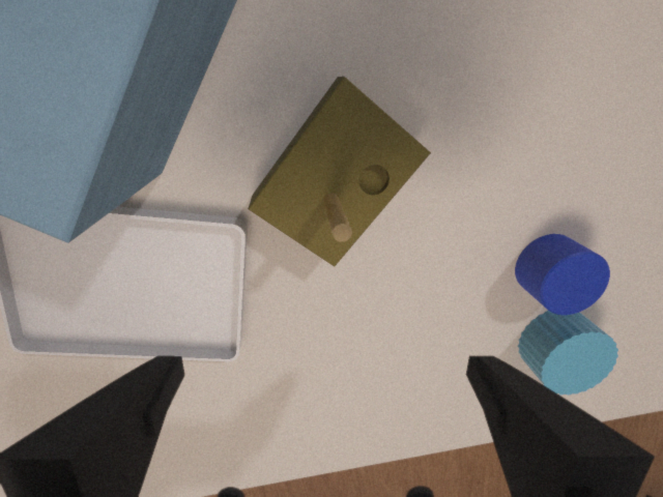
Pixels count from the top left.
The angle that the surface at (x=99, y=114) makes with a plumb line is 90 degrees.
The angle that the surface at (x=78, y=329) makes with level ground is 0 degrees.
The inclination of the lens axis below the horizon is 66 degrees.
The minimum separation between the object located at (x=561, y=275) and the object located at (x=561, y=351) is 1.6 cm.
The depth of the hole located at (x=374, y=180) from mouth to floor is 0.4 cm.
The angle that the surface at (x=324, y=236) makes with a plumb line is 90 degrees.
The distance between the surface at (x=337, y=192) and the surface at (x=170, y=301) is 11.6 cm.
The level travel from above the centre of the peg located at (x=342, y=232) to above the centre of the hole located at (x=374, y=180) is 2.2 cm.
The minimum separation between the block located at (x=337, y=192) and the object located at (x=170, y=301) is 1.5 cm.
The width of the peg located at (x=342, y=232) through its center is 0.7 cm.
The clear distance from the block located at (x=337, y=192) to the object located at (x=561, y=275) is 9.4 cm.
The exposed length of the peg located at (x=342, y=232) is 4.1 cm.
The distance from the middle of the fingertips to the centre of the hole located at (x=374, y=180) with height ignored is 5.1 cm.
